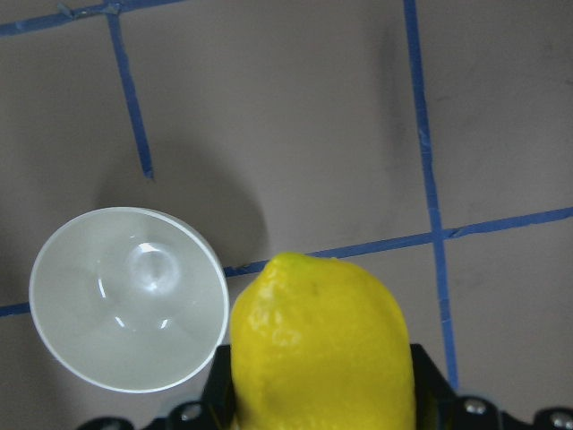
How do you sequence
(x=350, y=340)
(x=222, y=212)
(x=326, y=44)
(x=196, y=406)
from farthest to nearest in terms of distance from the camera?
(x=222, y=212) → (x=326, y=44) → (x=350, y=340) → (x=196, y=406)

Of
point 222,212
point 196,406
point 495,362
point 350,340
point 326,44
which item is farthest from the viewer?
point 495,362

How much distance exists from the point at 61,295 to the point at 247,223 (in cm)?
16.3

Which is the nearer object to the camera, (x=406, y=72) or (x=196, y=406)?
(x=196, y=406)

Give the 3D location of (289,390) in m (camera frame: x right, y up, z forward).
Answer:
(0.000, -0.053, 0.126)

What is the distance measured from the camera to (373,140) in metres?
0.36

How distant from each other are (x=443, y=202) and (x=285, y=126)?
0.516 ft

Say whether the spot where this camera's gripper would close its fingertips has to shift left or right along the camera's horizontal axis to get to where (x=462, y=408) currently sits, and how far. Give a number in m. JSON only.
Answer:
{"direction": "right", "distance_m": 0.034}

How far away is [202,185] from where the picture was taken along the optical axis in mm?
370

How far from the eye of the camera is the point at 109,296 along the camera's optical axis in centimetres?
37.9

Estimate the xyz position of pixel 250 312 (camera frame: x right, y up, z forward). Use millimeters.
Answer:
(-13, -33, 142)

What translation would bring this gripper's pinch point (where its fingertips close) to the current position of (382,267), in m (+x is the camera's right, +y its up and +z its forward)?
(0.076, 0.009, 0.226)

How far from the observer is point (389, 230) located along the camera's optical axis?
38.0cm

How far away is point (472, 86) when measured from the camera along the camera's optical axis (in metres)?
0.35

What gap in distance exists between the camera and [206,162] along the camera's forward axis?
36.6 cm

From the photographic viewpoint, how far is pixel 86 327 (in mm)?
353

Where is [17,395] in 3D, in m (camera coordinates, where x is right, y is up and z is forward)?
(-0.272, -0.181, 0.414)

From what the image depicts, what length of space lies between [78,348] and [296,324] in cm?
28.0

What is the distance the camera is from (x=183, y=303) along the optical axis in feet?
1.28

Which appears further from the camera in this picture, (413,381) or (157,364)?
(157,364)

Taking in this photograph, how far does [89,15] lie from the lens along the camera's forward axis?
340 mm

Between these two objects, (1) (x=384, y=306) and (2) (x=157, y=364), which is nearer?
(1) (x=384, y=306)

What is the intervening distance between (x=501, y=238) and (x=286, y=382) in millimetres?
323

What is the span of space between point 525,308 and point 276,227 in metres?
0.25

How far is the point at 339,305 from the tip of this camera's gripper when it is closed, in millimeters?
35

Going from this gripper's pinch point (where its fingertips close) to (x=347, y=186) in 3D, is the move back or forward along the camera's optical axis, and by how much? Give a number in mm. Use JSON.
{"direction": "forward", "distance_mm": 211}

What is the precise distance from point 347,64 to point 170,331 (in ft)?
0.94
